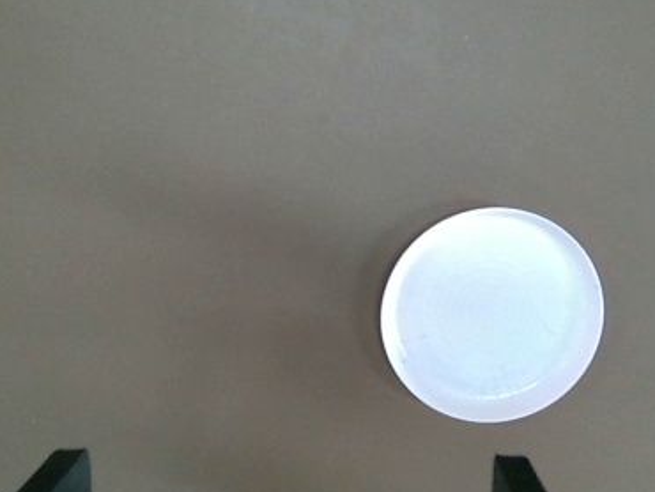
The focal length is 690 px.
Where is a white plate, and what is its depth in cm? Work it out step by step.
Pixel: (493, 308)
Edges: (381, 315), (602, 315)
Apparent span = 602 - 381 = 221 px
True span ~ 18.5 cm
Depth = focal length * true span / apparent span = 690 * 18.5 / 221 = 57.8 cm
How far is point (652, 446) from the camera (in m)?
0.606
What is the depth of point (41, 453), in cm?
60.6
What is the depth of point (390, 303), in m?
0.573
